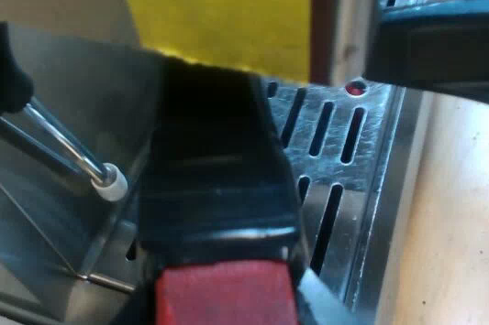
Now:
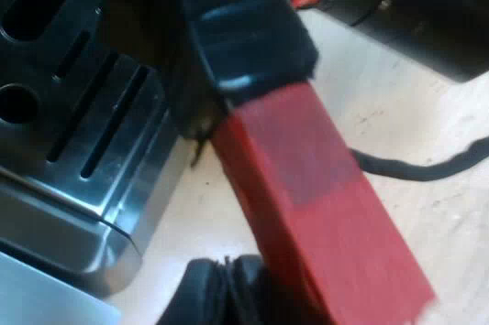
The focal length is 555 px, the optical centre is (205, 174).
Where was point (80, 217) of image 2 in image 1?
out of view
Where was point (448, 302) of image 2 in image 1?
out of view
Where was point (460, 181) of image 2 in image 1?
out of view
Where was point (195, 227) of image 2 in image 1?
out of view
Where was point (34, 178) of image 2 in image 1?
out of view
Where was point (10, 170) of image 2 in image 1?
hidden
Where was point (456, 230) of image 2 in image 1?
out of view
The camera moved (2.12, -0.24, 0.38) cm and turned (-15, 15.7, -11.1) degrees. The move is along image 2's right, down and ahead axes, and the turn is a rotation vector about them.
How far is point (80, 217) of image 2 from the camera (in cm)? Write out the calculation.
In image 1: out of view, so can't triangulate
Depth ≈ 22.8 cm
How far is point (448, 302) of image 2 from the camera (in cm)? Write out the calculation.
In image 1: out of view, so can't triangulate
Depth ≈ 31.6 cm
